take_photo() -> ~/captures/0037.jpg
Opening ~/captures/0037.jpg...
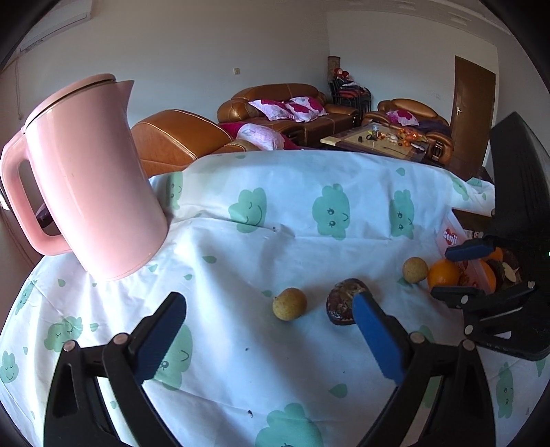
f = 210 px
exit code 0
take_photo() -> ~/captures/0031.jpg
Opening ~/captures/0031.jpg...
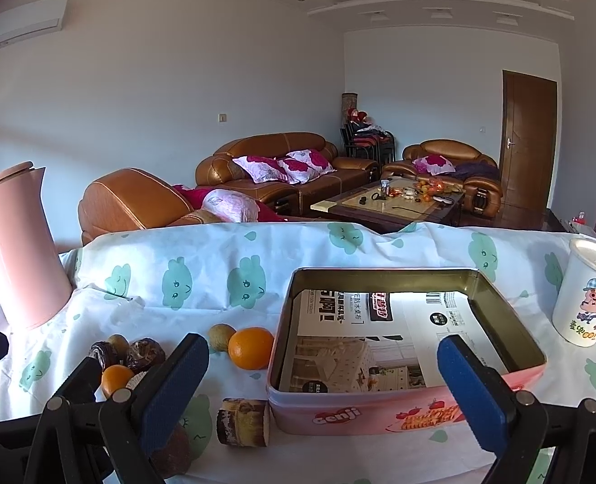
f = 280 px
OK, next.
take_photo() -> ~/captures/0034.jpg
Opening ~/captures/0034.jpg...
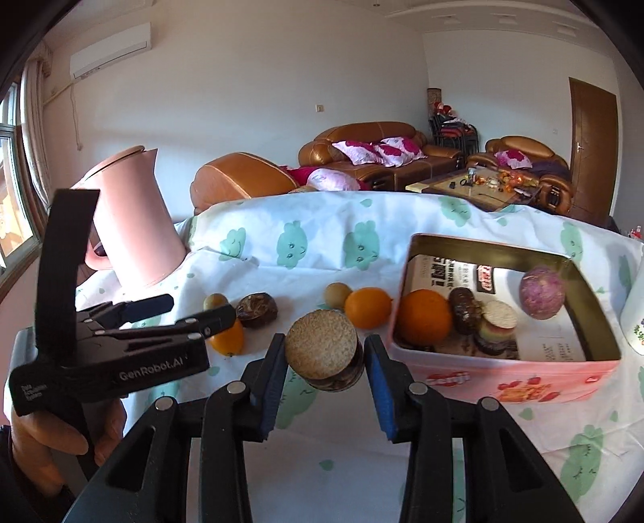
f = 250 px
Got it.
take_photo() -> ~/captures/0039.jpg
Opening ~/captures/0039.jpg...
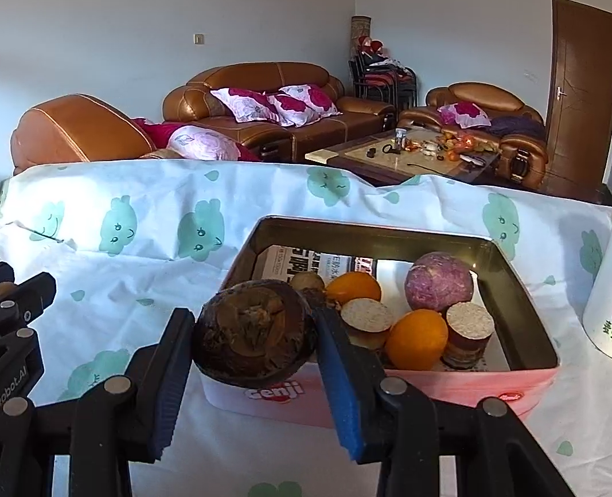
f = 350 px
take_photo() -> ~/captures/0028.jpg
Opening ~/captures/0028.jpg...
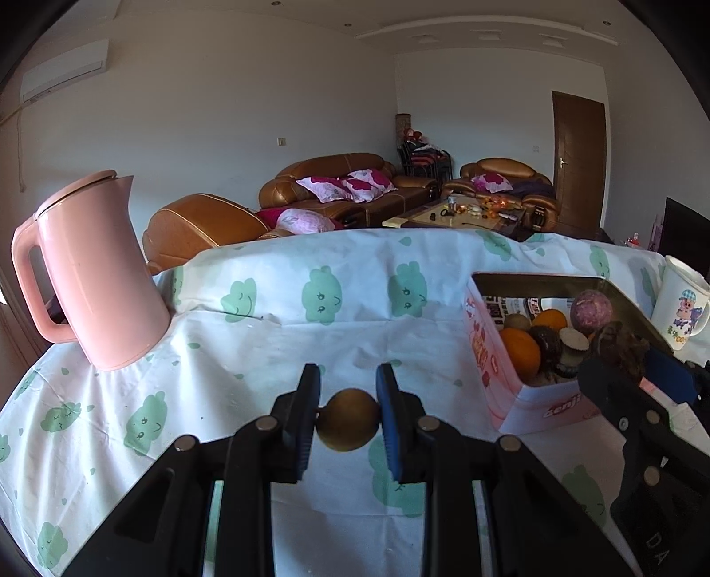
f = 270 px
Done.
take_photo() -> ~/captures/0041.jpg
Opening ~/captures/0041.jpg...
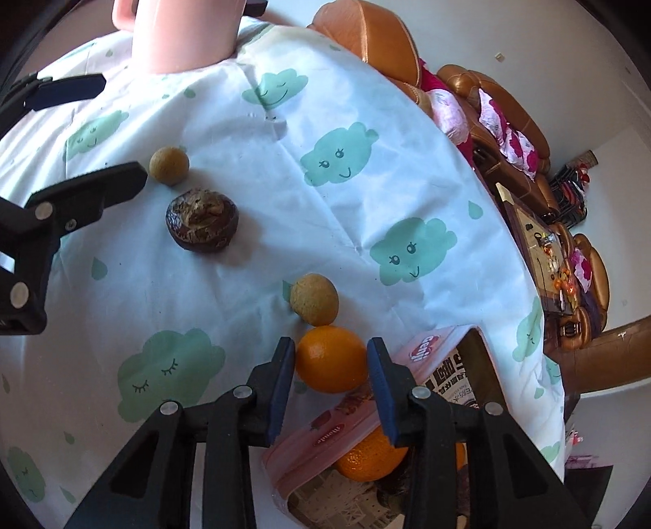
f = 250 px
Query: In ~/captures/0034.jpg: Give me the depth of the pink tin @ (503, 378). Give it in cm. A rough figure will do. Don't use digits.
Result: eleven centimetres
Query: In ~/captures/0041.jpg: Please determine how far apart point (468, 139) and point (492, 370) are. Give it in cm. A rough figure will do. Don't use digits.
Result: one hundred twenty-nine centimetres
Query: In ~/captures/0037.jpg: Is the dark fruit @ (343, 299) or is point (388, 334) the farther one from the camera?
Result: the dark fruit @ (343, 299)
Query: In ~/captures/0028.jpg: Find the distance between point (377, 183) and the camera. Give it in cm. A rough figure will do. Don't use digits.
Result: two hundred eighty-one centimetres
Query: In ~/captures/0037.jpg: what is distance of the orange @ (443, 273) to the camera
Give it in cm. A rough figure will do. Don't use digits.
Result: fourteen centimetres
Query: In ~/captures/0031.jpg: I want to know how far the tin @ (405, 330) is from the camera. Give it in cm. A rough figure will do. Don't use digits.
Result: twenty-four centimetres
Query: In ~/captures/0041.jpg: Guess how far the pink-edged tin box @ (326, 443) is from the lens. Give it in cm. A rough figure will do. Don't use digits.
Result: nine centimetres
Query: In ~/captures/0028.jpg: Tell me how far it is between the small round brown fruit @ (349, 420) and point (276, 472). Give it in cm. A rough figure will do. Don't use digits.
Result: four centimetres
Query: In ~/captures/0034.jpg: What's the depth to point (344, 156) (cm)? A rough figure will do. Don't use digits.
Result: two hundred twenty-five centimetres
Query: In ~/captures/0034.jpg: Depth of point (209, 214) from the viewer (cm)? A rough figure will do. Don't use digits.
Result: thirty-seven centimetres
